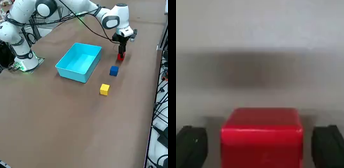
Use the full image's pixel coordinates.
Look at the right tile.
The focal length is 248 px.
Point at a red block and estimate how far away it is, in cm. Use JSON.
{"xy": [262, 156], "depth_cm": 14.2}
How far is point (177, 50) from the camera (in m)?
0.191
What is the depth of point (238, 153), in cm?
14.2
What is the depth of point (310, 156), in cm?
19.4
